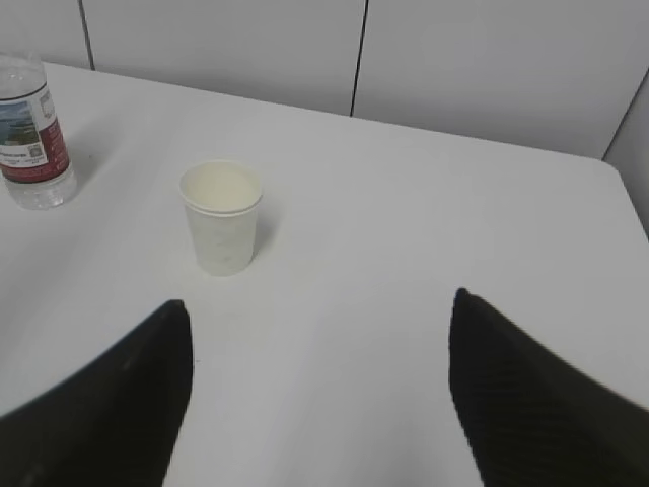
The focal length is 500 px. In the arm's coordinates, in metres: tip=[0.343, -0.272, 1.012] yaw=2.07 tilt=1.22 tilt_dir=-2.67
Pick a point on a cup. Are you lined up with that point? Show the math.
Cup: pixel (221, 217)
Where the gripper would land if lowered straight down: below the image
Gap right in the image ≈ -0.062 m
Gap up in the image ≈ 0.232 m
Image right, in the arm's axes = (cos(yaw), sin(yaw)) = (cos(2.07), sin(2.07)) = (-0.479, 0.878)
Image up, in the arm's axes = (-sin(yaw), cos(yaw)) = (-0.878, -0.479)
Move = gap right × image right + gap up × image up = -0.062 × (-0.479, 0.878) + 0.232 × (-0.878, -0.479) = (-0.174, -0.166) m
New position = tip + move = (0.343, -0.272) + (-0.174, -0.166) = (0.169, -0.438) m
Length of the move = √((-0.174)² + (-0.166)²) = 0.240 m
Lined up (within 0.02 m)? 0.240 ≥ 0.02, so no
